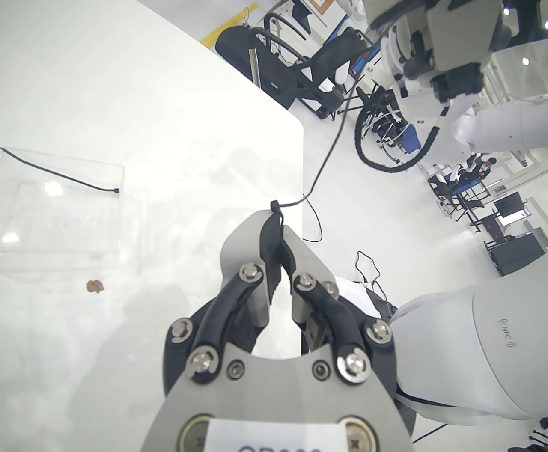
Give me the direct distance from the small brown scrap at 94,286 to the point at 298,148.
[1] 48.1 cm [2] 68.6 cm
1

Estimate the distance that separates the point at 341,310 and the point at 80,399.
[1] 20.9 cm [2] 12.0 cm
1

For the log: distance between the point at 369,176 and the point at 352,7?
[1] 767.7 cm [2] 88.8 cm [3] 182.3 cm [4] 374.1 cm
3

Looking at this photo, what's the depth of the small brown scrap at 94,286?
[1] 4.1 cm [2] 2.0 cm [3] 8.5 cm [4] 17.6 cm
4

